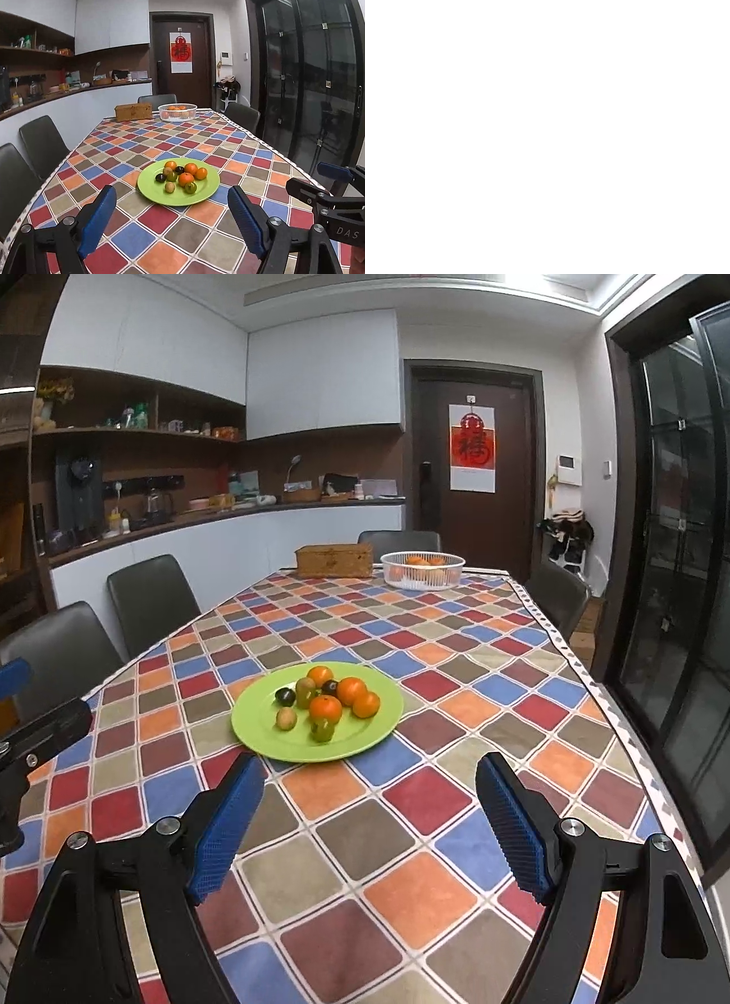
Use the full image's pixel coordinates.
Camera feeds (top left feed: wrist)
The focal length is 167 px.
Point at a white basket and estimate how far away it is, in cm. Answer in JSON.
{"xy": [177, 118], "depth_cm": 103.9}
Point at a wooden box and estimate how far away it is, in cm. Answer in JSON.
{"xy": [133, 111], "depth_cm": 109.1}
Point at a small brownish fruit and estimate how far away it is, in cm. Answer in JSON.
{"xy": [170, 187], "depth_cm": 40.7}
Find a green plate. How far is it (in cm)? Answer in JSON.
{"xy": [152, 197], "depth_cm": 37.0}
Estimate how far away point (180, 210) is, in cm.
35.2
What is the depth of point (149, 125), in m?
0.976
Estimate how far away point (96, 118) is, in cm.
205.1
